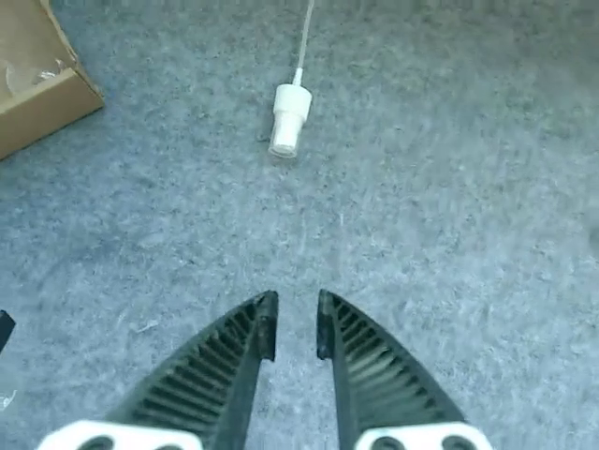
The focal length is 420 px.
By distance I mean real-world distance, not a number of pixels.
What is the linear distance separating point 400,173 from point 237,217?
0.109 metres

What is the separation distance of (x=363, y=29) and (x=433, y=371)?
23.1 centimetres

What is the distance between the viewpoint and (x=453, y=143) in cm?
28.3

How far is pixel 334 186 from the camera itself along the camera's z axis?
0.889 ft

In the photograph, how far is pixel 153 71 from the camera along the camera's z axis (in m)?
0.279

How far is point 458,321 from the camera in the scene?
0.259 metres

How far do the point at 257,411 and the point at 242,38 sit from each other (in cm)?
23.7

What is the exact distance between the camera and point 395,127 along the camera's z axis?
0.282 meters

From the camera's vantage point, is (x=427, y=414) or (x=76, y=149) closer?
(x=427, y=414)

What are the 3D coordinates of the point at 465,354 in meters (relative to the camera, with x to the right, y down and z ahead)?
(0.094, 0.078, 0.256)

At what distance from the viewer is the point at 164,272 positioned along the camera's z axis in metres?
0.253

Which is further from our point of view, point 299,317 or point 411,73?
point 411,73

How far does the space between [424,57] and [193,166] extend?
175 mm

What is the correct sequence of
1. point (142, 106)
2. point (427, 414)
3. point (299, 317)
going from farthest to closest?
point (142, 106) > point (299, 317) > point (427, 414)

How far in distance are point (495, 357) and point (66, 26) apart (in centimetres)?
34.8

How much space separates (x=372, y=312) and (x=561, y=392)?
0.123m

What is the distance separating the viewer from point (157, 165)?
0.266m

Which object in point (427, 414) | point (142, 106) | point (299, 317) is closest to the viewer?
point (427, 414)

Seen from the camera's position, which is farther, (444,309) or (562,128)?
(562,128)

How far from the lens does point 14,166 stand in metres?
0.259

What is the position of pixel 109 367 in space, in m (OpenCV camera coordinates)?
(-0.113, 0.080, 0.240)

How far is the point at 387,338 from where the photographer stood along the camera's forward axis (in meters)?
0.107

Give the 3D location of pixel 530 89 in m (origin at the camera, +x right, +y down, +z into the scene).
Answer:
(0.153, -0.095, 0.295)
